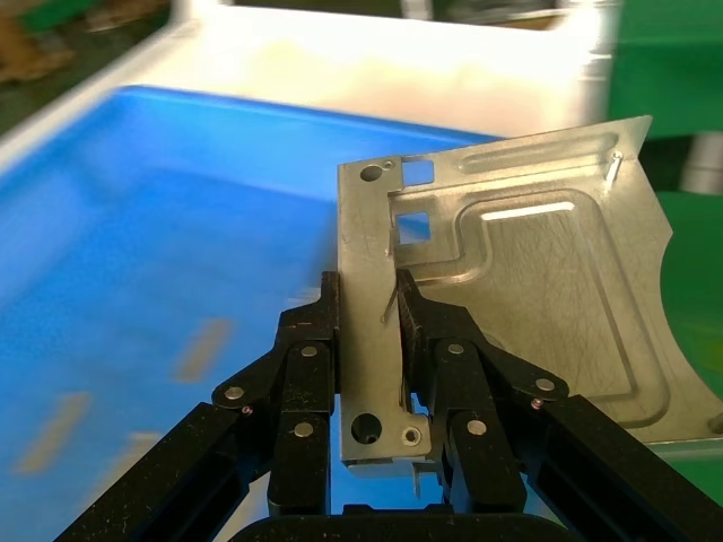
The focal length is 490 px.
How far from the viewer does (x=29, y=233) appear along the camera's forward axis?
0.445m

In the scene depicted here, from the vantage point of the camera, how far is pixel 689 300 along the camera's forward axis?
585mm

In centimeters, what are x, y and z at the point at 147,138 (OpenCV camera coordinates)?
(-23.7, -14.7, 53.0)

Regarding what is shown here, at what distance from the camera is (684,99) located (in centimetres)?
110.2

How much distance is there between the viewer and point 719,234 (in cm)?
65.0

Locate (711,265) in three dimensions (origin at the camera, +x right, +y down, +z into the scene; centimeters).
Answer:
(42.2, -0.6, 61.5)

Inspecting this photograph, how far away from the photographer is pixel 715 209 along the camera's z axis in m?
0.681

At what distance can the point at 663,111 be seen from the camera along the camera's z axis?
1.125 metres

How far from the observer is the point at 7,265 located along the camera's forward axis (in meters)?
0.429

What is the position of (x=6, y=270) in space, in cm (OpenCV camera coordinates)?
(-32.5, -0.1, 42.9)

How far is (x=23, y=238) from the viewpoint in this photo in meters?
0.440

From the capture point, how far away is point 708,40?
102.5 cm
